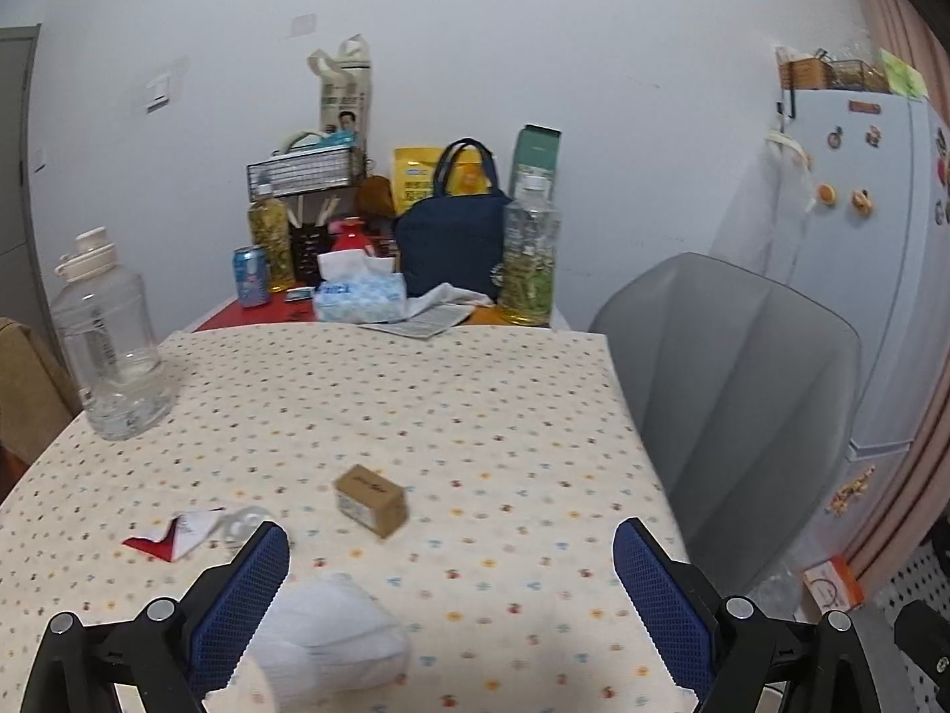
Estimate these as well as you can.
Give an estimate of the distance between the tissue pack at pixel (x=360, y=293) and the crumpled white tissue at pixel (x=330, y=640). Use centimeters. Number only. Answer: 50.6
Give an estimate of the distance between the small brown box at pixel (x=371, y=501) and the red-and-white wrapper at pixel (x=173, y=536). Use centimeters. Number only. Answer: 16.2
Give an estimate of the distance between the navy bag at pixel (x=450, y=247) and the dotted tablecloth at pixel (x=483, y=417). Use centimeters. Number only. Answer: 36.8
